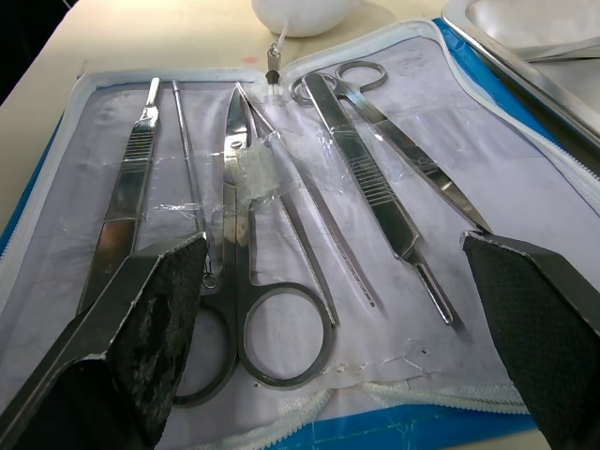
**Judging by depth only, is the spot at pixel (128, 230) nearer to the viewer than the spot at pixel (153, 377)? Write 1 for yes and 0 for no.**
0

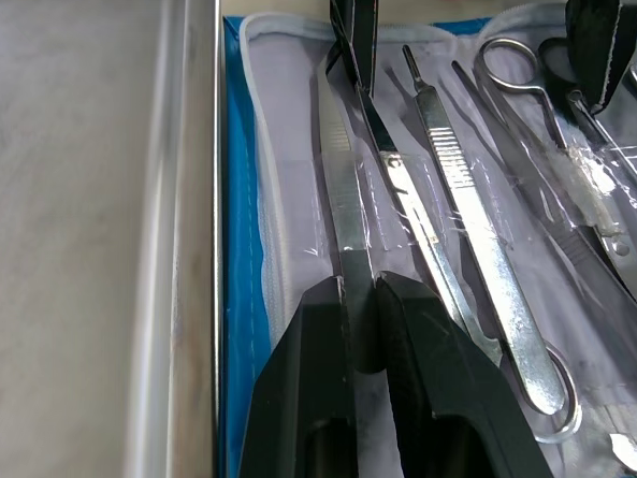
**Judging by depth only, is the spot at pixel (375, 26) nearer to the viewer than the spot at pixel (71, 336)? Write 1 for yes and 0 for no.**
0

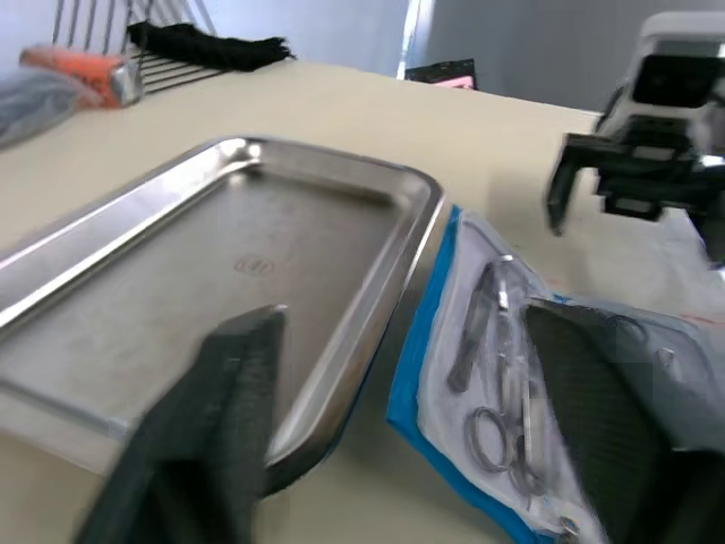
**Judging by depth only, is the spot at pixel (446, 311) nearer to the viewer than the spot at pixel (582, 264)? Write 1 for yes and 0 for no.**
1

